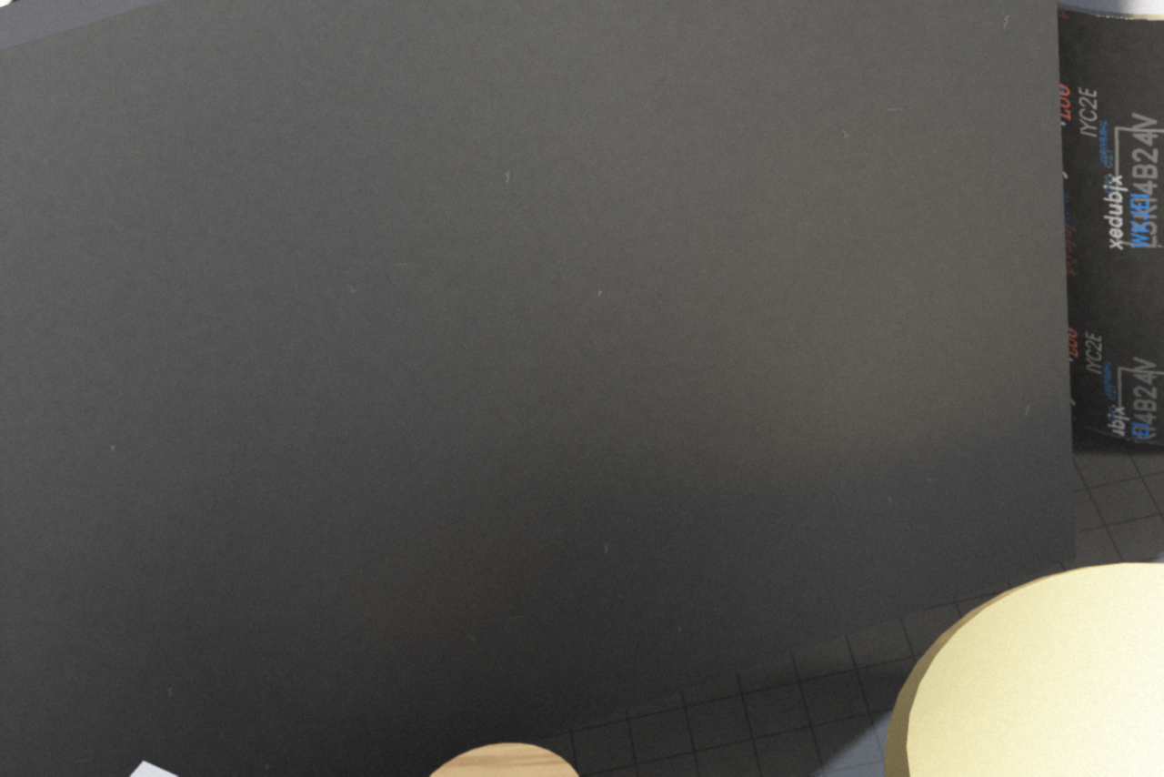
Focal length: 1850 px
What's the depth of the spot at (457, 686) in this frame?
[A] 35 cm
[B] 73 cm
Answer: A
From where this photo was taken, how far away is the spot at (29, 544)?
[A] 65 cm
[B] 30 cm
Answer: B
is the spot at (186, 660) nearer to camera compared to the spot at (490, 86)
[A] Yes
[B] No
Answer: B
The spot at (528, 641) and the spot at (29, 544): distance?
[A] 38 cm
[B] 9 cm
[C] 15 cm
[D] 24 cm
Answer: B
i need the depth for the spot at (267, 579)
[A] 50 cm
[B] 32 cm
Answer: B
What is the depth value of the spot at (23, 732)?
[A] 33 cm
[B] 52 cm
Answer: A
